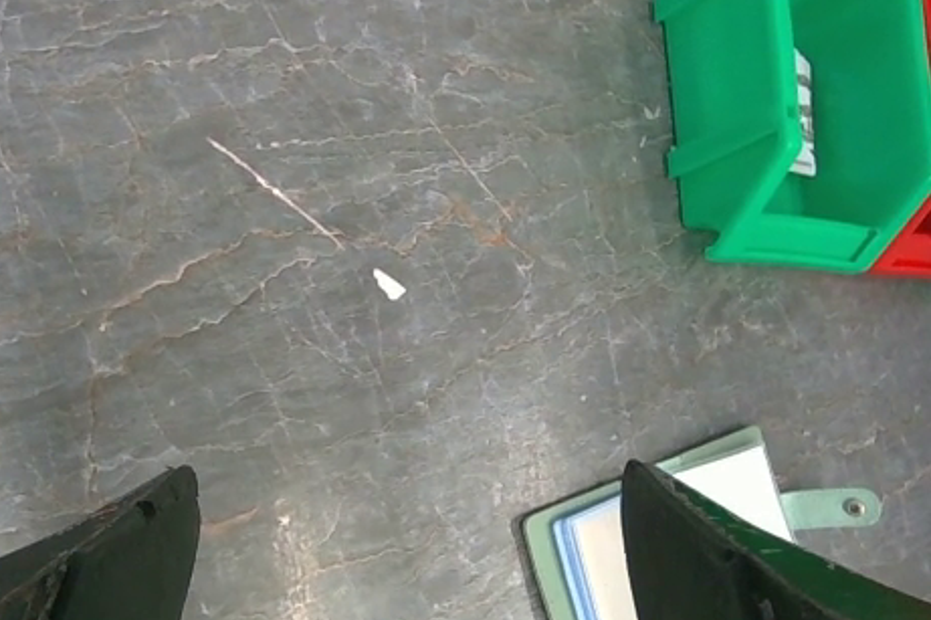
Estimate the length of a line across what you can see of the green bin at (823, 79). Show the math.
Actual size ~ 13.3 cm
Edge pixels: (672, 94), (930, 70)
Size in pixels = sqrt((930 - 672)**2 + (94 - 70)**2) = 259 px
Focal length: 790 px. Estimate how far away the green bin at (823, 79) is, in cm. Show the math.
Distance = focal length * actual size / size in pixels = 790 * 13.3 / 259 = 40.6 cm
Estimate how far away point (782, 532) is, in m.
0.413
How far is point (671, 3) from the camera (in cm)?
42.5
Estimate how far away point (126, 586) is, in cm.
11.0
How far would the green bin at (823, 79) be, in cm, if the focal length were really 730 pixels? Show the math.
Distance = focal length * actual size / size in pixels = 730 * 13.3 / 259 = 37.5 cm
